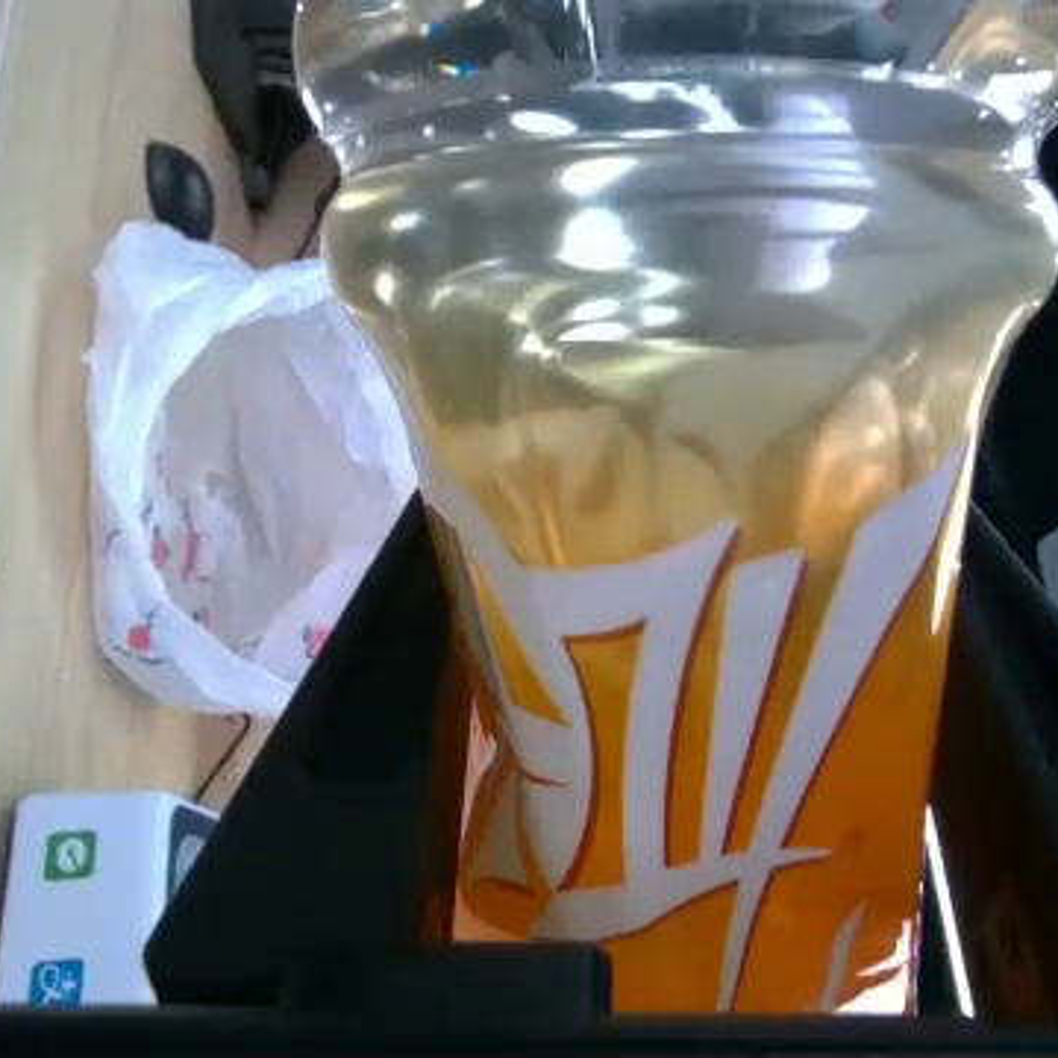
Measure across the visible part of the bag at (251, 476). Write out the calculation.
Physical span ≈ 25.7 cm
Edges: (251, 268), (251, 712)
Span in pixels = 712 − 268 = 444 px
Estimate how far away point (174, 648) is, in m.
0.507
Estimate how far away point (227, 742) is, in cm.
74.0
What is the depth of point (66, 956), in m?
0.349
